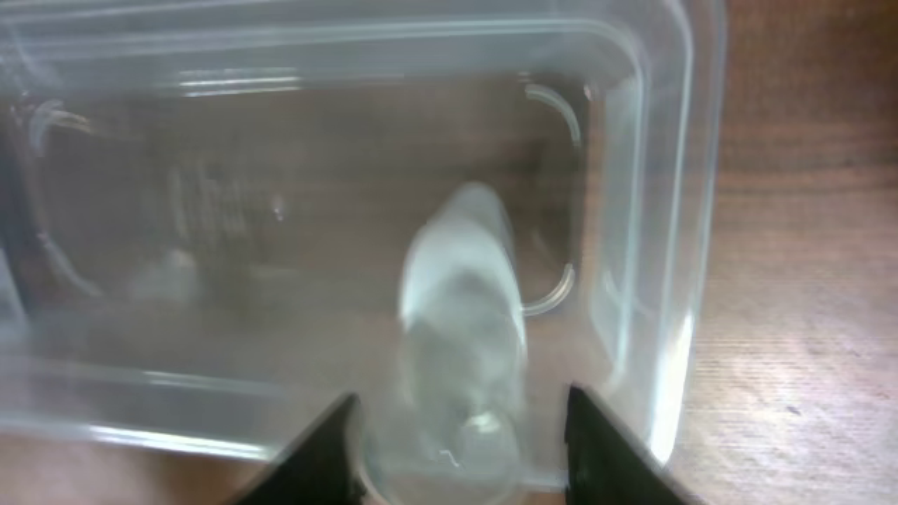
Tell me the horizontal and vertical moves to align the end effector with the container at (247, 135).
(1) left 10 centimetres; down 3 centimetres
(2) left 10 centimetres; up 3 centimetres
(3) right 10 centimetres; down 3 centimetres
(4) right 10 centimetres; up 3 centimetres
2
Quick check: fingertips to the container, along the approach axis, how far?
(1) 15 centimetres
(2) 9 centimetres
1
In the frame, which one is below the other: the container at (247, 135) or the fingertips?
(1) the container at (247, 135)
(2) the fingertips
2
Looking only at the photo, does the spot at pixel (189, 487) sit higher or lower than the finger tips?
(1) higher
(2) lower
2
